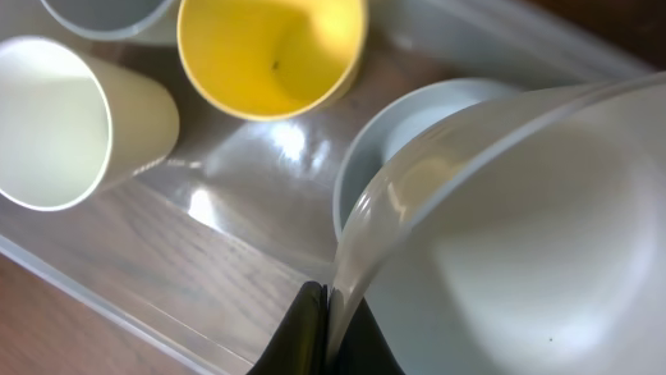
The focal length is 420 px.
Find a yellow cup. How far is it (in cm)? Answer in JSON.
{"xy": [246, 55], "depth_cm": 20.7}
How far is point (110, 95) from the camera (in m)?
0.182
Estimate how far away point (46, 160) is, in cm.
19.2
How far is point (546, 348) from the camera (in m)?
0.132
